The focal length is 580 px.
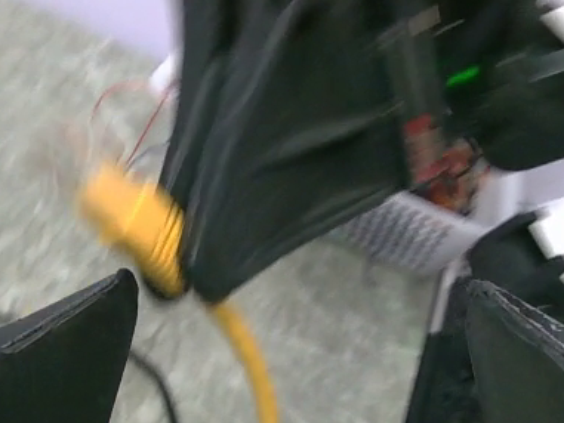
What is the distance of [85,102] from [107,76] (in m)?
0.064

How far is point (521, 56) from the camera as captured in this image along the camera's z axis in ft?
0.760

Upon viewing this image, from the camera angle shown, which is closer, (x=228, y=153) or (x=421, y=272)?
(x=228, y=153)

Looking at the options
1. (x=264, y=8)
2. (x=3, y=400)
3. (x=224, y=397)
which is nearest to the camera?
(x=3, y=400)

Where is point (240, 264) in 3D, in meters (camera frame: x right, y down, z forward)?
(-0.009, 0.012, 0.137)

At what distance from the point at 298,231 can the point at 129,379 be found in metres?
0.309

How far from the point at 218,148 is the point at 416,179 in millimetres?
68

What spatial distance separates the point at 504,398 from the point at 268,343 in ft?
1.194

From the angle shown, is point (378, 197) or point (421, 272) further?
point (421, 272)

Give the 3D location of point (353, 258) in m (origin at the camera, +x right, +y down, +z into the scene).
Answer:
(0.071, 0.046, 0.567)

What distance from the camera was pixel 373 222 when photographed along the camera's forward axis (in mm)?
524

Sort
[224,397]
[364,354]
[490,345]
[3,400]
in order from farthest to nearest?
[364,354]
[224,397]
[490,345]
[3,400]

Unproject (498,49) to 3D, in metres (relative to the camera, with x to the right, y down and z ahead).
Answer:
(0.088, -0.066, 0.231)

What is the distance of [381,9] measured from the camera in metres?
0.172

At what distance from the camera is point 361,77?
0.555 feet

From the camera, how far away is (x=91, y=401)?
0.123 m

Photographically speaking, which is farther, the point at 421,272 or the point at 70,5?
the point at 70,5

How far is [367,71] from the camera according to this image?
0.557 feet

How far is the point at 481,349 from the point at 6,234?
1.472 ft

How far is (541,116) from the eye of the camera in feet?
0.818

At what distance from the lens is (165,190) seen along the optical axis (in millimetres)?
136

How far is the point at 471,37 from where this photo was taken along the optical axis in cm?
22.7

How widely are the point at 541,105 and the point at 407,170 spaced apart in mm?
108
